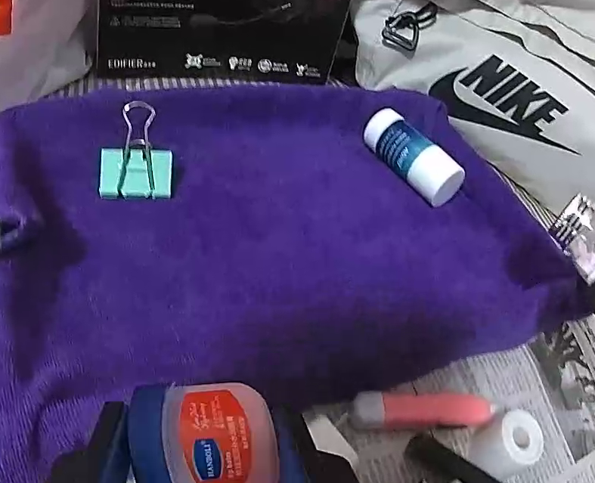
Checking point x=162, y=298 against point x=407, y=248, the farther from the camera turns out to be point x=407, y=248.
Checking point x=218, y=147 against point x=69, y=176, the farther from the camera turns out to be point x=218, y=147.
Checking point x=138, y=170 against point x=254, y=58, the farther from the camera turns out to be point x=254, y=58.
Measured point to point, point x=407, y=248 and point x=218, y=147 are 0.14 metres apart.
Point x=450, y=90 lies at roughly 0.39 metres from the camera.
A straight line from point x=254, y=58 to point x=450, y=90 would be 0.17 metres long.
